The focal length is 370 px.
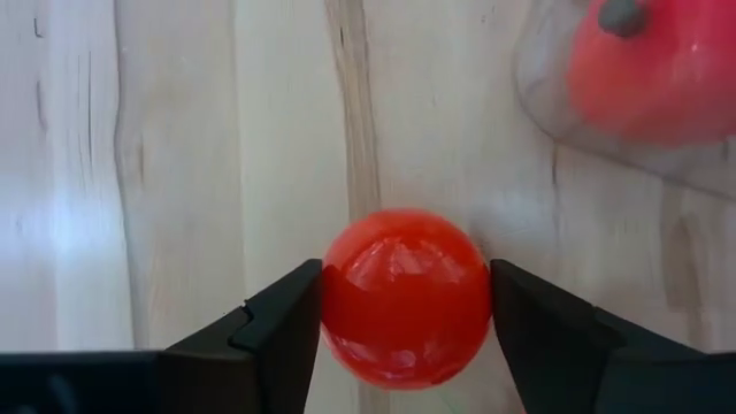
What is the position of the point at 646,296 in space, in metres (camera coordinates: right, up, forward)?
(0.094, -0.029, 0.126)

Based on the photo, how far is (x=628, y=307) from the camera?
4.99 inches

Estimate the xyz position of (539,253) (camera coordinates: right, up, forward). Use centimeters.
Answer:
(6.0, -1.5, 13.2)

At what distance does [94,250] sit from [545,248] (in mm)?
181

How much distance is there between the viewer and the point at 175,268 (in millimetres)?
152

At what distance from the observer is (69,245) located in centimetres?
15.9

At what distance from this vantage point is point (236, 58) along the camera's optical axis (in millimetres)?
151

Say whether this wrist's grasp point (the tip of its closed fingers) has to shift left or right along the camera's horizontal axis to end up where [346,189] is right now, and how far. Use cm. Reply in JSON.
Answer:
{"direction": "left", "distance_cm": 1.9}

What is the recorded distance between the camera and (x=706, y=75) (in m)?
0.080

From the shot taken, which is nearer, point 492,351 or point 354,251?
point 354,251

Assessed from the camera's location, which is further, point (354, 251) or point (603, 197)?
point (603, 197)

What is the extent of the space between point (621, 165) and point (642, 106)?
44 mm

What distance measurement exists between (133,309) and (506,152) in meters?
0.162

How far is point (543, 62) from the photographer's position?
0.134m

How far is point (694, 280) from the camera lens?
124 mm

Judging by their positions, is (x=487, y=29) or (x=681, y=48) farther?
(x=487, y=29)

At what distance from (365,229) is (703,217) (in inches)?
4.54

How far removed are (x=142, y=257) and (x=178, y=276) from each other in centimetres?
1.9

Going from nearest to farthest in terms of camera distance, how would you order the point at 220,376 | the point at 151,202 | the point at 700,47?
the point at 220,376, the point at 700,47, the point at 151,202

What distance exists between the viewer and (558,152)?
0.132 m

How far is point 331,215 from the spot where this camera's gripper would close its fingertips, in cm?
4.6

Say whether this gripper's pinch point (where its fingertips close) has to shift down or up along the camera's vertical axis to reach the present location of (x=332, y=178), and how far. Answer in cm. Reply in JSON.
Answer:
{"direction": "up", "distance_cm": 3.1}

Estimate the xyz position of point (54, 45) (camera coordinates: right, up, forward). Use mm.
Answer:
(-140, 73, 163)

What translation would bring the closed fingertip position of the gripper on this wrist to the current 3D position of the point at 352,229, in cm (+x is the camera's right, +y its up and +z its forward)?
(-1.6, 1.4, 0.0)

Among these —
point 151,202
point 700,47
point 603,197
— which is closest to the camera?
point 700,47

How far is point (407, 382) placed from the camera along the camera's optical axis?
101 mm
